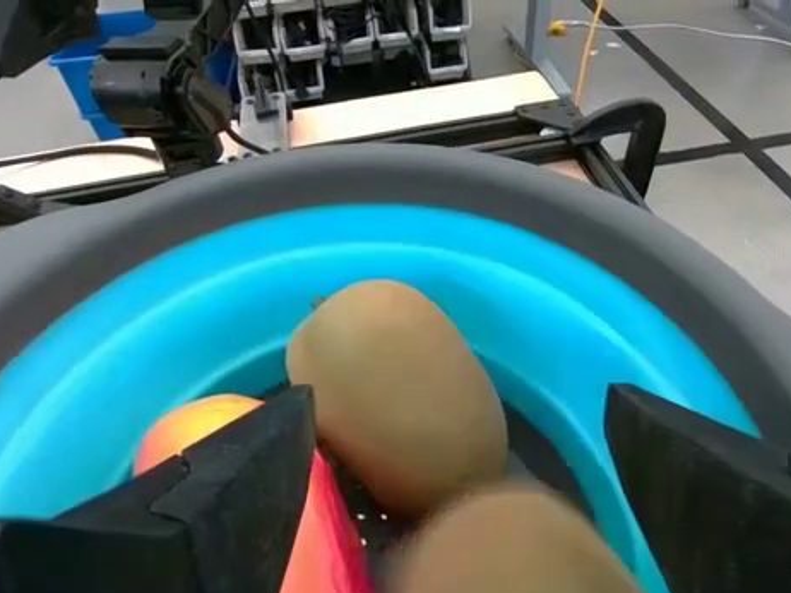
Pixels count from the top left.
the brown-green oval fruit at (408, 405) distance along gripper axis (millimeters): 24
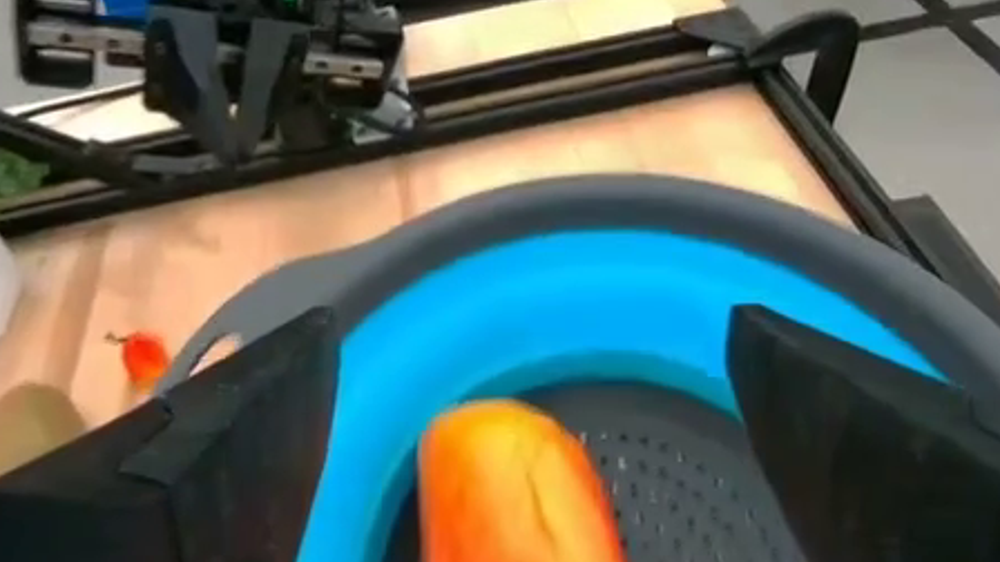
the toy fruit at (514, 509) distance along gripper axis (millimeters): 49
